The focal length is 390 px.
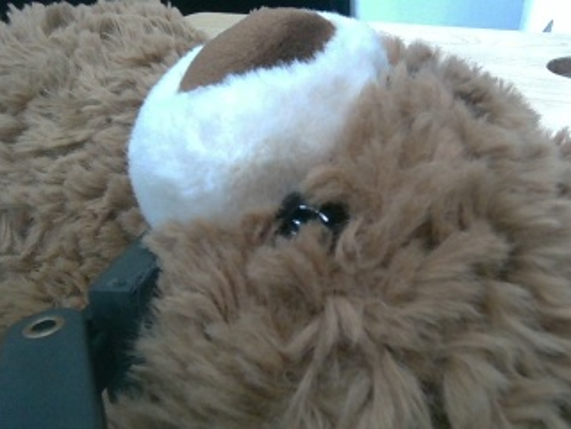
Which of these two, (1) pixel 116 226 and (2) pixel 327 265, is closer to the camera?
(2) pixel 327 265

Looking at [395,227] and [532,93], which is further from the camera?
[532,93]

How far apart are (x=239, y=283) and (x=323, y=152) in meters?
0.028

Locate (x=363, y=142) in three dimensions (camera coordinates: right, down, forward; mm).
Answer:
(14, -13, 70)

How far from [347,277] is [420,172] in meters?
0.022

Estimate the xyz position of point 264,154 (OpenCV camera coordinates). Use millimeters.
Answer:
(-4, -11, 69)

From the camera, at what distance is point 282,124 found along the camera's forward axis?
2.75 inches

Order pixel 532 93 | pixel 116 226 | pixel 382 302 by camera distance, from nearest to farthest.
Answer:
pixel 382 302 < pixel 116 226 < pixel 532 93

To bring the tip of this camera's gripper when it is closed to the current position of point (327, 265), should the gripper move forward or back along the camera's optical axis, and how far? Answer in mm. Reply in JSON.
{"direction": "back", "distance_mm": 50}

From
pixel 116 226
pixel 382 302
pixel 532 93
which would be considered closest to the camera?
pixel 382 302

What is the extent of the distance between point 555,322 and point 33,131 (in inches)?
4.99

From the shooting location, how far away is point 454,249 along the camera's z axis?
0.059 m

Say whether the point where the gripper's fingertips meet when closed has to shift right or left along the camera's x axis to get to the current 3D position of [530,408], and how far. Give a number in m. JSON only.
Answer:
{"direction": "right", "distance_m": 0.021}

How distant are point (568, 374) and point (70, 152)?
118 mm

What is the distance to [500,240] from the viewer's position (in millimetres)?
60

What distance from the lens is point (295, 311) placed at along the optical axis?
6.1cm

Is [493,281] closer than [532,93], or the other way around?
[493,281]

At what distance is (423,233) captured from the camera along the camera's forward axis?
62mm

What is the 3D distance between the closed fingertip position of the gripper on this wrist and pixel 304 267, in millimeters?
51

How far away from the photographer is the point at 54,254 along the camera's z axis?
9.9 cm

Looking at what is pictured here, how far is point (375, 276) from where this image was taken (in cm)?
6.0

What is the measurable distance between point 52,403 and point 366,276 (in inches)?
1.82

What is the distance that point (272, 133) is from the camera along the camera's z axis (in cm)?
7.0

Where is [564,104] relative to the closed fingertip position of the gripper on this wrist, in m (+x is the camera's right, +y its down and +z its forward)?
(0.185, -0.085, 0.153)

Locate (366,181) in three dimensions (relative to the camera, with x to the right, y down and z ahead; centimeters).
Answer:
(1.4, -0.6, 6.5)

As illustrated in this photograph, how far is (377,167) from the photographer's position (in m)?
0.066
